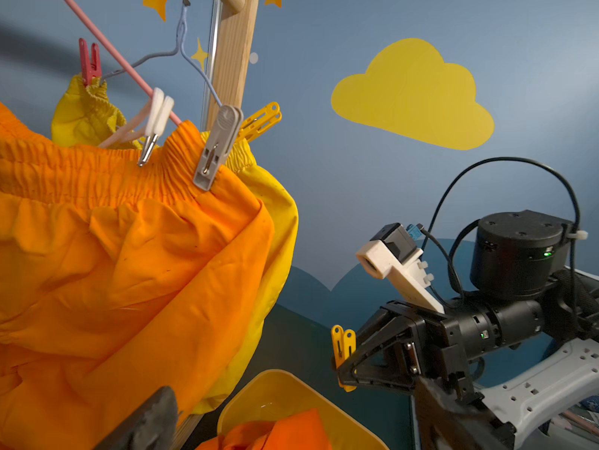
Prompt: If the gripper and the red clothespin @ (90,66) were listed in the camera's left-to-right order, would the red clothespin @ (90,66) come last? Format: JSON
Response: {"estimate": "no"}

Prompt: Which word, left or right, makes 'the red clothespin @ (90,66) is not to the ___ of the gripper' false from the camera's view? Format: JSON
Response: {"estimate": "left"}

